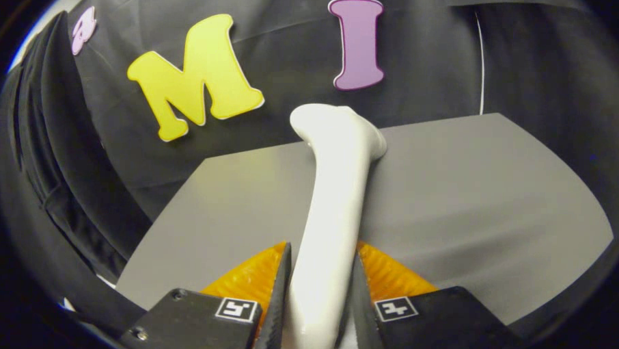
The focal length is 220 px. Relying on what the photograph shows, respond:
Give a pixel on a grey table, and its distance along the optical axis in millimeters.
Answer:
[480, 195], 132 millimeters

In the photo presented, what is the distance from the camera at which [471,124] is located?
21.5 centimetres

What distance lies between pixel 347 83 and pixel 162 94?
19.71 inches

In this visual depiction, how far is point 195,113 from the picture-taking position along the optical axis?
1.680 ft

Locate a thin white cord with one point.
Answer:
(482,61)

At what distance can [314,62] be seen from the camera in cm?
45.1

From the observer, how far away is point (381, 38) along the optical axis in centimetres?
39.4

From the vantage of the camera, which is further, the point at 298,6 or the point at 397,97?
the point at 397,97

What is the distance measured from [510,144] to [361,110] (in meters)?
0.409

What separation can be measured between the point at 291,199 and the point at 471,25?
0.594 meters

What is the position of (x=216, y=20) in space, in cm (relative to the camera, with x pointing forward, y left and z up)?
(36.0, 23.6, 41.3)

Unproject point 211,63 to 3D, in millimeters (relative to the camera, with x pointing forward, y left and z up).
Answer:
(436, 248, 302)

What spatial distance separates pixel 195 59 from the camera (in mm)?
421

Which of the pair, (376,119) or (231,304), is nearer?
(231,304)

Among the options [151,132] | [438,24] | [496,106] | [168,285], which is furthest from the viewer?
[151,132]

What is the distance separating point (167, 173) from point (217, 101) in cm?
34.2

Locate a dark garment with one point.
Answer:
[54,134]

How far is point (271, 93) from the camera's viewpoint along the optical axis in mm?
499

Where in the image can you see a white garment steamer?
(332, 202)

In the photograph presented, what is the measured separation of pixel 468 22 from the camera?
11.22 inches

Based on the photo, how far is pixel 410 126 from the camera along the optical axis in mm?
247
